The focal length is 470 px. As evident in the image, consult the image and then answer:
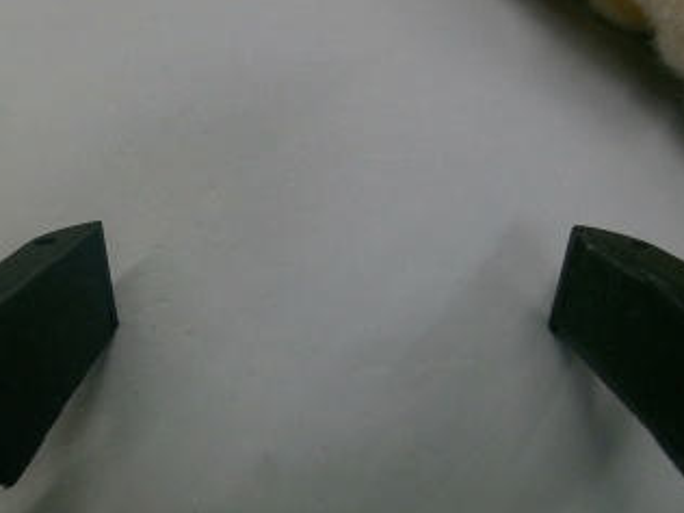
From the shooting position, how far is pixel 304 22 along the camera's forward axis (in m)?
0.135

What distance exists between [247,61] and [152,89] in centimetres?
2.7

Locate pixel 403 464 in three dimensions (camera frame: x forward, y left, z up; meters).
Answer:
(0.089, -0.011, -0.039)

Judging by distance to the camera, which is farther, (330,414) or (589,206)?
(589,206)

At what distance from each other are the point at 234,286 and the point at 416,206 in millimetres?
46

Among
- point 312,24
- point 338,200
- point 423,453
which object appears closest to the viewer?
point 423,453

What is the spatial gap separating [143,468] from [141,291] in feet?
0.115

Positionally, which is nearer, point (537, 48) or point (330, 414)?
point (330, 414)

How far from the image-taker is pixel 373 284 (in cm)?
10.3

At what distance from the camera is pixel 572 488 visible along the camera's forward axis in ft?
0.298

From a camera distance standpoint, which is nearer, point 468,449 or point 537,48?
point 468,449

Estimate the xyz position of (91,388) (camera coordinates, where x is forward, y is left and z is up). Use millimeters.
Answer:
(88, 49, -26)

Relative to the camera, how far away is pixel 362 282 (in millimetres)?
103

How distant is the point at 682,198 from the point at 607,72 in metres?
0.042

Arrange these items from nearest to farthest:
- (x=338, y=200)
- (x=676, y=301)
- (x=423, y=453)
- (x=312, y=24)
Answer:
(x=676, y=301)
(x=423, y=453)
(x=338, y=200)
(x=312, y=24)

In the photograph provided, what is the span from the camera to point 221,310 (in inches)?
3.83

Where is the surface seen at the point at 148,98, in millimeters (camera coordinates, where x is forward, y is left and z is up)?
(118, 50, 41)

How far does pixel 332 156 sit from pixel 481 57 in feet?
0.185

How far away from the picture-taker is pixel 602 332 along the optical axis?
0.266 feet

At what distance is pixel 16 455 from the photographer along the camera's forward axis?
0.193ft

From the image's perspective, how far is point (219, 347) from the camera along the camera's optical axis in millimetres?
94

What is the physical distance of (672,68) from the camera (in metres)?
0.131
